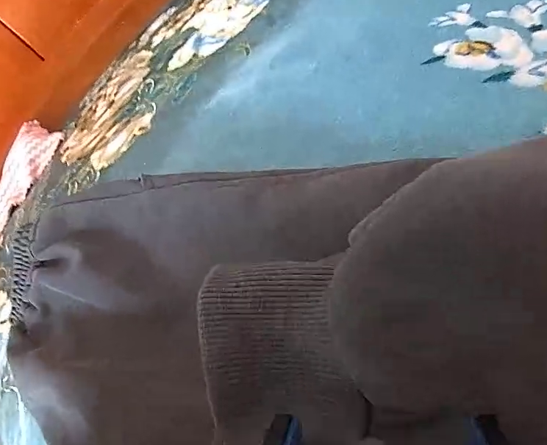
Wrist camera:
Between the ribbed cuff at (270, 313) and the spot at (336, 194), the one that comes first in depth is the ribbed cuff at (270, 313).
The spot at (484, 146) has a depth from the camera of 20.6 centimeters.
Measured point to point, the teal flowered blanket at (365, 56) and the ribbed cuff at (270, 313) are 23.7 centimeters apart.
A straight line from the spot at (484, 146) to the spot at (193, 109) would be 30.6 centimeters long.
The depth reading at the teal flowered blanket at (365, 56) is 31.5 centimeters.
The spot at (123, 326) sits 25.8 centimeters from the camera.
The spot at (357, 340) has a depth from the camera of 12.4 centimeters.
